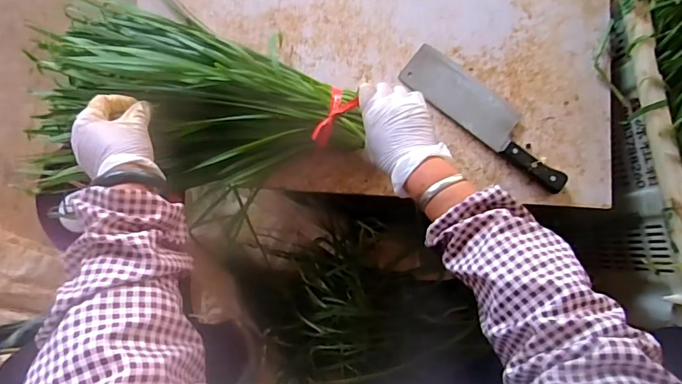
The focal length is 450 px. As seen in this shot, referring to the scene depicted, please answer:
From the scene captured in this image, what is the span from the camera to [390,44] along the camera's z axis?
0.62m

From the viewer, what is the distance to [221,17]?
1.992ft

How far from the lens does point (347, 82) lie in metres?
0.61

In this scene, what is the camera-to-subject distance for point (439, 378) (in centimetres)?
78.5

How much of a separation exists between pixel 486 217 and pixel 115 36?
19.30 inches

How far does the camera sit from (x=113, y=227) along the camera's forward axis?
390 mm

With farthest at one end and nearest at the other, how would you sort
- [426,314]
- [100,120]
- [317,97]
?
[426,314], [317,97], [100,120]

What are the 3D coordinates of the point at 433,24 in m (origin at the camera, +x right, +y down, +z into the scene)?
(0.130, -0.233, 0.621)

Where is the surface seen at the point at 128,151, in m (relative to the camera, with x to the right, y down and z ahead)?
(-0.212, -0.040, 0.452)

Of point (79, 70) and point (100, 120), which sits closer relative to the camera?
point (100, 120)

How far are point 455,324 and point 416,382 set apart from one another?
0.14 metres

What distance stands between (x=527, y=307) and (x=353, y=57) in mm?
397

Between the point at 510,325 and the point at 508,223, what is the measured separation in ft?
0.30

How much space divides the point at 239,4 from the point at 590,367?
57.9 cm

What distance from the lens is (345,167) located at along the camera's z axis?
1.924ft

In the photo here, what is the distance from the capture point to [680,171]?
1.861 ft

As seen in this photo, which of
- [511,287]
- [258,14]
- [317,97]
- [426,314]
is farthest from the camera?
[426,314]

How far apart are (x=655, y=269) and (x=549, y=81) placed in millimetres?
326

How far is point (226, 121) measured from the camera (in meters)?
0.53

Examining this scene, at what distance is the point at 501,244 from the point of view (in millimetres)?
408

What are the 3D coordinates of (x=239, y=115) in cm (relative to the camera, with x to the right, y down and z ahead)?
(-11.8, -8.9, 52.6)

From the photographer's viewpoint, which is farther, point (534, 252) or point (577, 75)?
point (577, 75)
